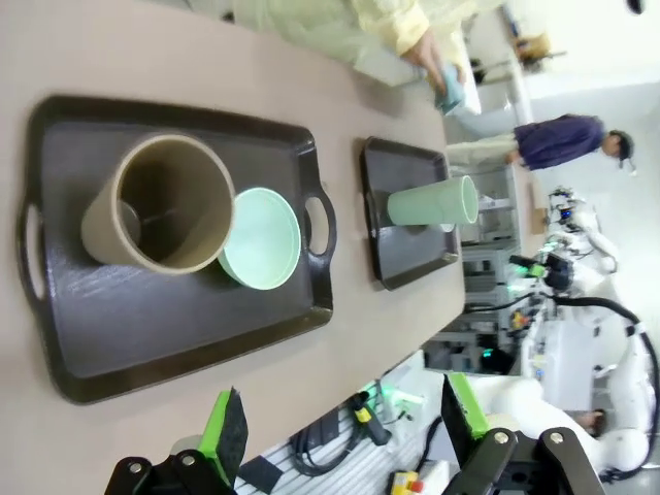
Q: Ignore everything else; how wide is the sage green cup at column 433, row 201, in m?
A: 0.08 meters, roughly.
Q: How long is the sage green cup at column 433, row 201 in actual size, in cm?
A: Roughly 18 centimeters at its longest.
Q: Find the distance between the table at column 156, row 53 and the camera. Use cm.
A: 36 centimeters, roughly.
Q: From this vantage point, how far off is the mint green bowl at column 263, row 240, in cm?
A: Around 42 centimeters.
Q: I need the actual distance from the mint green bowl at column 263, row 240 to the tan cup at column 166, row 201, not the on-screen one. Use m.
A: Just about 0.14 meters.
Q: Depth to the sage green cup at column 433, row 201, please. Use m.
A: It's about 0.65 meters away.
